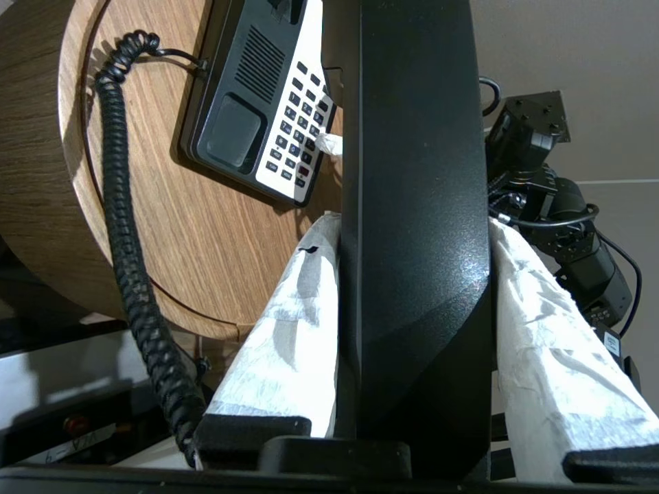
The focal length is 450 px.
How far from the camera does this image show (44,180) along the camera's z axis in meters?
0.331

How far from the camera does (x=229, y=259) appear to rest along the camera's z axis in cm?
44.3

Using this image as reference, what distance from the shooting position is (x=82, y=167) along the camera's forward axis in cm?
32.5

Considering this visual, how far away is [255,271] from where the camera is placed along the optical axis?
0.470m

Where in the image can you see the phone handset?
(413,204)

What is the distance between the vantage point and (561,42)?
25.60 inches

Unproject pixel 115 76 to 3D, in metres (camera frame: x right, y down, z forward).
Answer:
(-0.148, -0.119, 0.326)

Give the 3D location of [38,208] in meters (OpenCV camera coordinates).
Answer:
(-0.213, -0.028, 0.346)

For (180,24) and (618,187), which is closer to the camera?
(180,24)

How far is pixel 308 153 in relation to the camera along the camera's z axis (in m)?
0.475

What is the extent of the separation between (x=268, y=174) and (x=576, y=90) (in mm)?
575

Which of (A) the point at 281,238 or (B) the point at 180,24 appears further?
(A) the point at 281,238

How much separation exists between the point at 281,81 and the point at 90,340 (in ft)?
1.473

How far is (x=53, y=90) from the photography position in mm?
311

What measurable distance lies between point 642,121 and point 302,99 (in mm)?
645

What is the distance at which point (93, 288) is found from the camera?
1.203 ft

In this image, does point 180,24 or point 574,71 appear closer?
point 180,24

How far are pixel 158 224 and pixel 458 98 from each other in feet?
1.052
